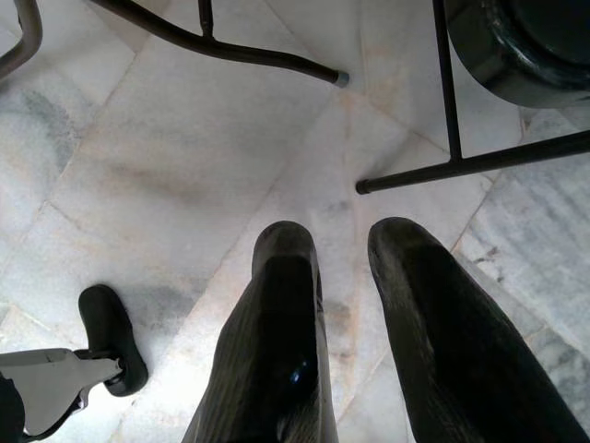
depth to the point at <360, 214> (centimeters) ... 66.2
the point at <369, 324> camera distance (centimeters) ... 66.8
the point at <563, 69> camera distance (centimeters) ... 23.6
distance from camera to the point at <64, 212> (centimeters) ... 64.8
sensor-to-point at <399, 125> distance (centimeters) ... 65.8
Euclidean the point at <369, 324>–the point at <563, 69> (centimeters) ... 51.8
